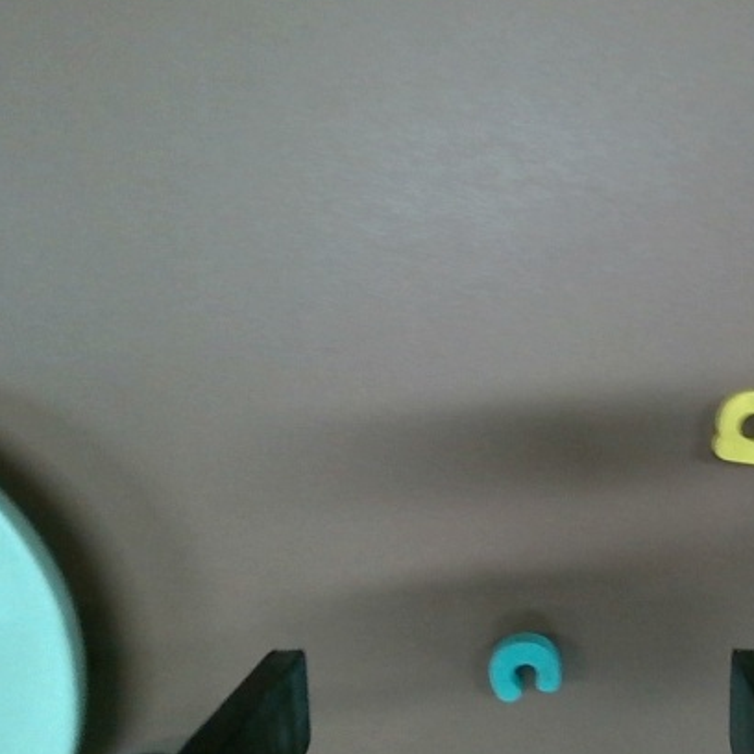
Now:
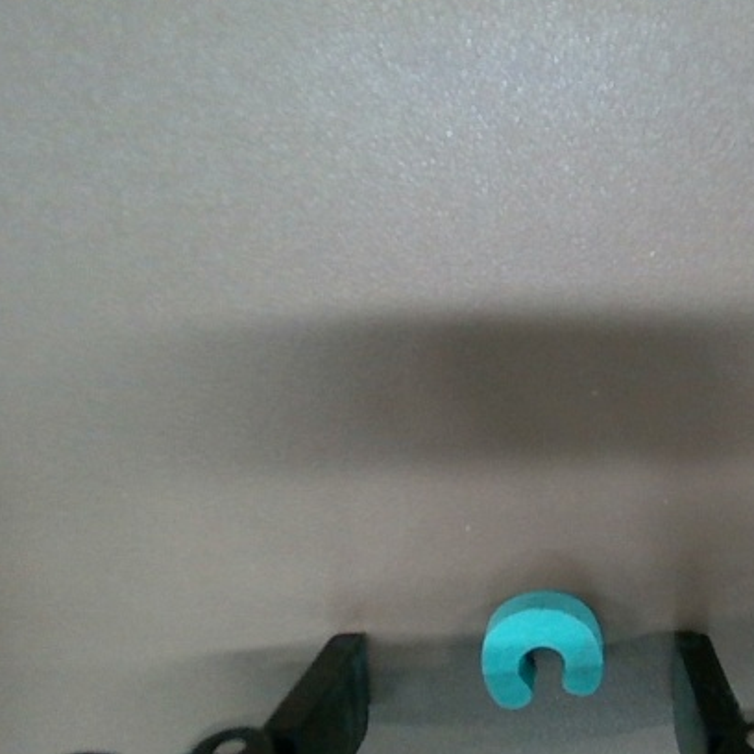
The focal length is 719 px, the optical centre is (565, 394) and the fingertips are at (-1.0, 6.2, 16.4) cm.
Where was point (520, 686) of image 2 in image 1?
[512, 687]
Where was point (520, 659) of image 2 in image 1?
[512, 671]
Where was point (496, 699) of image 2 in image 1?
[497, 694]
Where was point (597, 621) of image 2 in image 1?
[558, 651]
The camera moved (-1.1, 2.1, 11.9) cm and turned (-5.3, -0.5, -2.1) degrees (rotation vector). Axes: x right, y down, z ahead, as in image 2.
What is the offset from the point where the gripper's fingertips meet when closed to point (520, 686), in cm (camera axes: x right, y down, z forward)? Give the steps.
In image 1: (512, 687)
Lens distortion: small
Without the rotation = (512, 687) rotated by (5.3, 0.5, 2.1) degrees = (511, 610)
Shift in y = 610 - 686 = -76 px
Pixels from centre = 610 - 394 = 216 px
Depth = (focal length * move down - pixels from centre * move ahead) / shift = (719 * 2.1 - 216 * 11.9) / (-76) = (1509.9 - 2570.4) / (-76) = -1060.5 / (-76) = 14.0 cm
Right of the camera = (x - centre x) * depth / focal length = (520 - 565) * 14.0 / 719 = -0.9 cm
Down from the camera = (y - centre y) * depth / focal length = (686 - 394) * 14.0 / 719 = 5.7 cm
From the fingertips = (right, down, depth) - fingertips = (-0.9, 5.7, 14.0) - (-1.0, 6.2, 16.4) = (0.1, -0.5, -2.4) cm
Would the fingertips close on that exact spot? yes
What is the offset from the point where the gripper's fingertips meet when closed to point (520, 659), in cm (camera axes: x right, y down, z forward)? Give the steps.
In image 1: (512, 671)
Lens distortion: small
Without the rotation = (512, 671) rotated by (5.3, 0.5, 2.1) degrees = (511, 595)
Shift in y = 595 - 659 = -64 px
Pixels from centre = 595 - 394 = 201 px
Depth = (focal length * move down - pixels from centre * move ahead) / shift = (719 * 2.1 - 201 * 11.9) / (-64) = (1509.9 - 2391.9) / (-64) = -882 / (-64) = 13.8 cm
Right of the camera = (x - centre x) * depth / focal length = (520 - 565) * 13.8 / 719 = -0.9 cm
Down from the camera = (y - centre y) * depth / focal length = (659 - 394) * 13.8 / 719 = 5.1 cm
From the fingertips = (right, down, depth) - fingertips = (-0.9, 5.1, 13.8) - (-1.0, 6.2, 16.4) = (0.1, -1.1, -2.6) cm
Would the fingertips close on that exact spot? maybe
